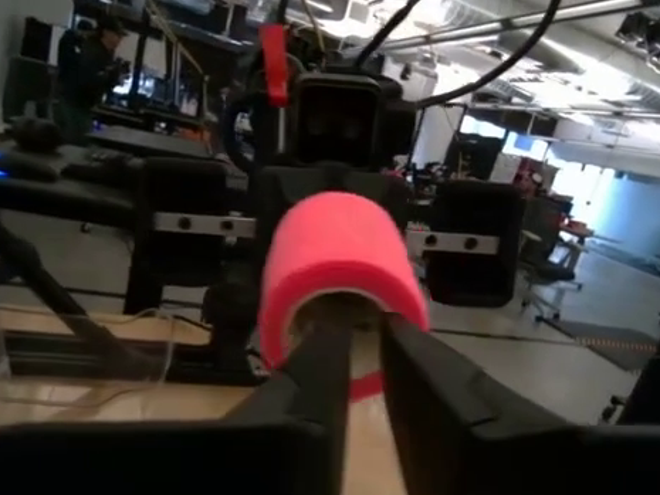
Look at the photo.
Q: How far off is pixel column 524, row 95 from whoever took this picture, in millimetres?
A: 5363
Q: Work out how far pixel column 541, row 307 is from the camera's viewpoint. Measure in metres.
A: 4.433
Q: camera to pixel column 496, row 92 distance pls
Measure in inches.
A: 213.9
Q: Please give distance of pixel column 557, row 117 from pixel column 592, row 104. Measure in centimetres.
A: 36.3
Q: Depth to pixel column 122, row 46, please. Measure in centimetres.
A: 409.8
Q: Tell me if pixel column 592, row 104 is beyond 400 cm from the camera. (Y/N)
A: Y
